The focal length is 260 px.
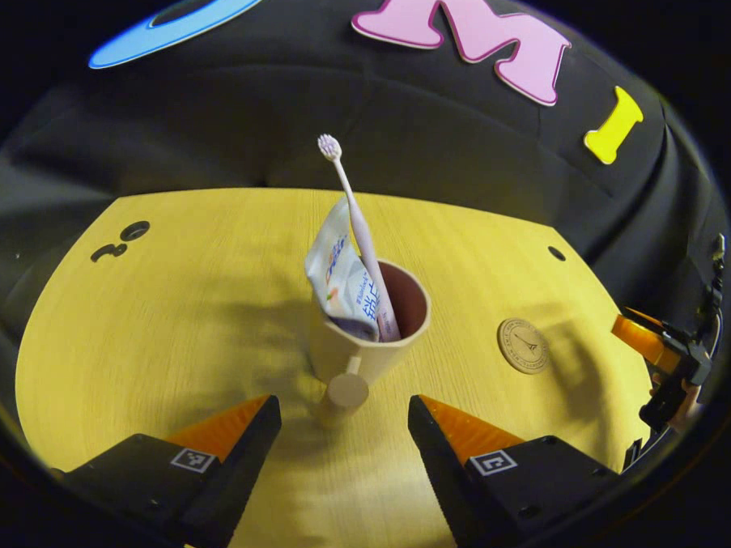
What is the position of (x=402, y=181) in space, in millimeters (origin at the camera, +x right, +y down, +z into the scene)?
(65, -178, 414)

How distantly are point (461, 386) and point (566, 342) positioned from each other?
0.723 feet

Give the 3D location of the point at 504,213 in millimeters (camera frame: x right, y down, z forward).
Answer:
(310, -155, 504)

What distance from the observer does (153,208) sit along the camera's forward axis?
1.013 feet

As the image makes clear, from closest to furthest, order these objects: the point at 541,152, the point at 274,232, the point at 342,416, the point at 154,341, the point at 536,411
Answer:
the point at 342,416
the point at 154,341
the point at 536,411
the point at 274,232
the point at 541,152

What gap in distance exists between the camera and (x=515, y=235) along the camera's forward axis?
1.556 feet

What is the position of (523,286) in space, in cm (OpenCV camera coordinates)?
(24.9, 1.8, 35.4)

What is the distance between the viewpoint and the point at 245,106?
250mm

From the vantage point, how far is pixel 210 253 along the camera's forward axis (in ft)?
0.877

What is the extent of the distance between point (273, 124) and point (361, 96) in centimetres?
12.7

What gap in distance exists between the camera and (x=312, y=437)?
157 mm

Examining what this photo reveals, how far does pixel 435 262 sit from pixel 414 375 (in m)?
0.183

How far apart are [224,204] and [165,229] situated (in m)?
0.103

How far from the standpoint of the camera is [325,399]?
11.2 centimetres

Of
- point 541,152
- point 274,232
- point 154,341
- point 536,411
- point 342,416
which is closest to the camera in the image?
point 342,416

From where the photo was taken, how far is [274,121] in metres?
0.284

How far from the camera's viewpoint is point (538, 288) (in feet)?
1.185

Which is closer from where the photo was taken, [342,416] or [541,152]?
[342,416]

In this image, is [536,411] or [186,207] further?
[186,207]

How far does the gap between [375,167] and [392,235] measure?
13.2cm

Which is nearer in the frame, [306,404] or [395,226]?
[306,404]

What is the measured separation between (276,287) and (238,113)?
0.912ft

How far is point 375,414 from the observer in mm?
182
